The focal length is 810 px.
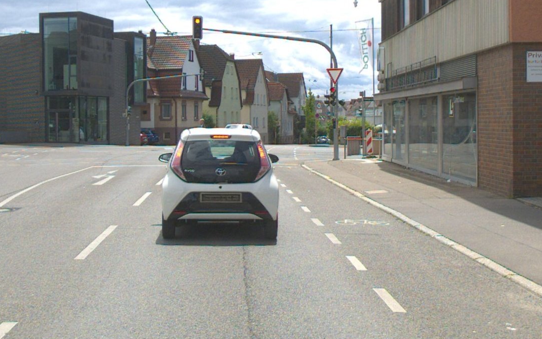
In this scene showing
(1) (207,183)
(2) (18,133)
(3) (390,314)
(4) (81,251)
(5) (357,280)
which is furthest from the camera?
(2) (18,133)

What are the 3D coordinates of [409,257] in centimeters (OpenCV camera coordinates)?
(168, 102, 994)

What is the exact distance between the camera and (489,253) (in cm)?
1011

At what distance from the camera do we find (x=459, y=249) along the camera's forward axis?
10.6 metres

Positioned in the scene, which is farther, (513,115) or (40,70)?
(40,70)

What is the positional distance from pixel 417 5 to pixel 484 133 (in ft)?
27.0

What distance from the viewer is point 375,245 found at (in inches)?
428

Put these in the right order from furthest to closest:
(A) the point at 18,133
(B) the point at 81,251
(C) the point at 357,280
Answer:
(A) the point at 18,133 > (B) the point at 81,251 > (C) the point at 357,280

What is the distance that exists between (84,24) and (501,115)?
4987 centimetres

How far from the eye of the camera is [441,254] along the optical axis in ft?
33.7

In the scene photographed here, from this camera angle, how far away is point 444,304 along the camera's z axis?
24.2 ft

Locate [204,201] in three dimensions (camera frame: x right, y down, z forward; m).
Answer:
(-0.83, 0.37, 10.12)

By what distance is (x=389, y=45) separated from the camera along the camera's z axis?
3039 centimetres

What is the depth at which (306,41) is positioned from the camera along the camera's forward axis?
121ft

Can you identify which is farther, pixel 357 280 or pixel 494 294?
pixel 357 280

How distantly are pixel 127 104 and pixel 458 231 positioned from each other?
58266 mm

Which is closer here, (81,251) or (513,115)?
(81,251)

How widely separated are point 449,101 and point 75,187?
10.3 metres

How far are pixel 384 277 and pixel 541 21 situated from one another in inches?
375

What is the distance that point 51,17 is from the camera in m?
62.6

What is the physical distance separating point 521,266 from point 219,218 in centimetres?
377

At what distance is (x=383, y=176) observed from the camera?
81.3 feet

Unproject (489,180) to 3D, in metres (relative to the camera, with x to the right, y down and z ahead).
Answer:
(4.89, 0.22, 18.18)
